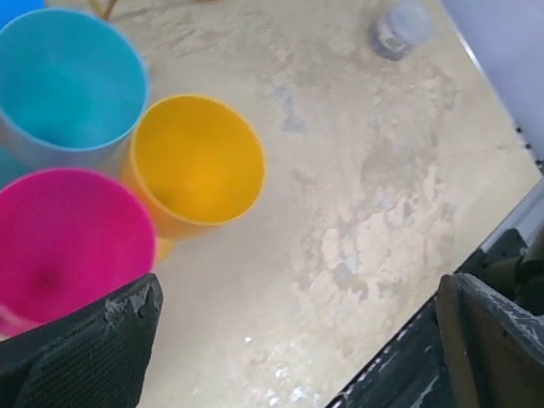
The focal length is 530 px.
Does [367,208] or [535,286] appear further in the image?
[367,208]

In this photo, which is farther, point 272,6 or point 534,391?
point 272,6

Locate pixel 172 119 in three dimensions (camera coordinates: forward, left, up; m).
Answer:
(0.349, 0.062, 0.054)

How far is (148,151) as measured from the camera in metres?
0.37

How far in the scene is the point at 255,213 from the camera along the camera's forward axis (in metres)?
0.52

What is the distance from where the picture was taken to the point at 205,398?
0.45 meters

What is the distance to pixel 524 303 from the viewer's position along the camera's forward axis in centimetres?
54.2

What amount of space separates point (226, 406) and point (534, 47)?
64.1cm

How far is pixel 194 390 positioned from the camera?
1.478 ft

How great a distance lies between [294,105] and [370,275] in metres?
0.20

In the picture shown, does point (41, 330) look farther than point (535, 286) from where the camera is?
No

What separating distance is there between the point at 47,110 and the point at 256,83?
9.54 inches

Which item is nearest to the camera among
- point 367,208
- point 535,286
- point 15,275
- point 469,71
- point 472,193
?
point 15,275

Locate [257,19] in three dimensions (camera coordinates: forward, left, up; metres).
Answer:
(0.588, 0.014, 0.204)

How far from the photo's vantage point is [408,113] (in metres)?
0.66

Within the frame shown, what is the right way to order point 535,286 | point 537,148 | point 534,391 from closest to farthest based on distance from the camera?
point 534,391 → point 535,286 → point 537,148

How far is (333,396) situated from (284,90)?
317 millimetres

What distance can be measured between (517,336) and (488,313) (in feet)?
0.06

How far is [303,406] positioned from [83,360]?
16.33 inches

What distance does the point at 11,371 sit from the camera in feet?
0.29

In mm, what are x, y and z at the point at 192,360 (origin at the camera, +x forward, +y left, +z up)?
(456, 65, -130)

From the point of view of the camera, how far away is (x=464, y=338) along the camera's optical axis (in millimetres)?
129

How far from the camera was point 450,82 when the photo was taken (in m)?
0.71
